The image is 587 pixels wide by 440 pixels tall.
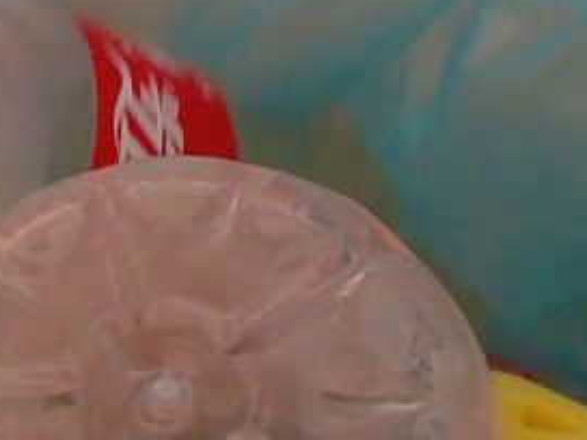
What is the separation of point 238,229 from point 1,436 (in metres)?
0.027

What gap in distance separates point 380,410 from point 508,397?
2.4 centimetres

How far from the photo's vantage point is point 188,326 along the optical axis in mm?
74

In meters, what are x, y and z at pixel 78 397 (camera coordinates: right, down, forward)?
(-0.018, 0.015, 0.070)

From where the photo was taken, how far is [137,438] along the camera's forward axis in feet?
0.228

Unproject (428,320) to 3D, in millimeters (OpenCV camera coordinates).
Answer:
(11, 8, 78)

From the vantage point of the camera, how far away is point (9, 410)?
2.73 inches

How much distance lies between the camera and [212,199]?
0.263 ft

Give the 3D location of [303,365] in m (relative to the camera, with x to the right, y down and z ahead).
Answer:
(0.001, 0.012, 0.074)

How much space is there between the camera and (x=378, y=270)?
0.080 m

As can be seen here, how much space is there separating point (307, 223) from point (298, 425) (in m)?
0.019

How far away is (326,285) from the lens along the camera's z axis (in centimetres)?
7.8

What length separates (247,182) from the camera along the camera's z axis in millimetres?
82

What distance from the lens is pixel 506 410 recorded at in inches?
3.50

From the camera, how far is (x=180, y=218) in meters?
0.079
